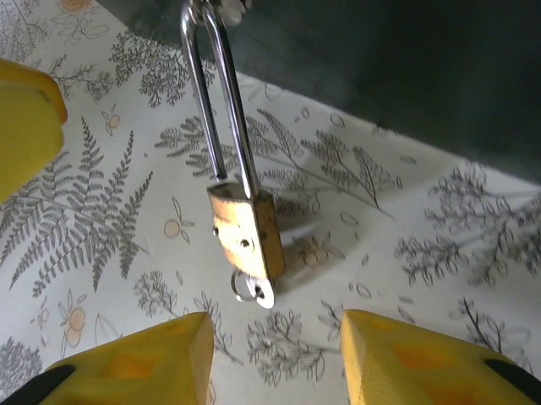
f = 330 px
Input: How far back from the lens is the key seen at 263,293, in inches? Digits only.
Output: 4.6
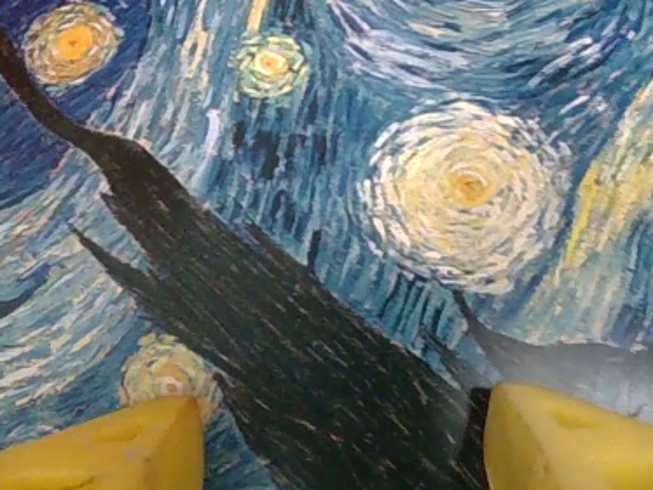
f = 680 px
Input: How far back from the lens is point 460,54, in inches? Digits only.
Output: 4.9
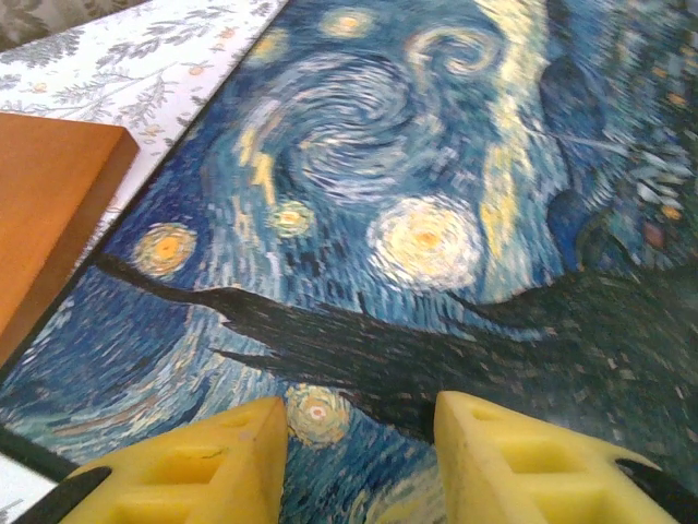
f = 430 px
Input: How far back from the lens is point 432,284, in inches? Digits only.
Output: 4.7
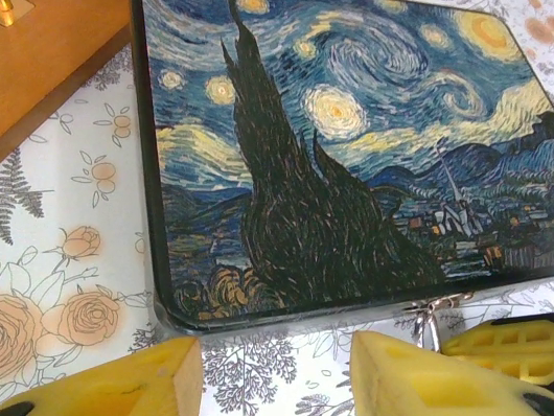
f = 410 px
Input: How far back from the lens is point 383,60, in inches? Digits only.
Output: 8.5
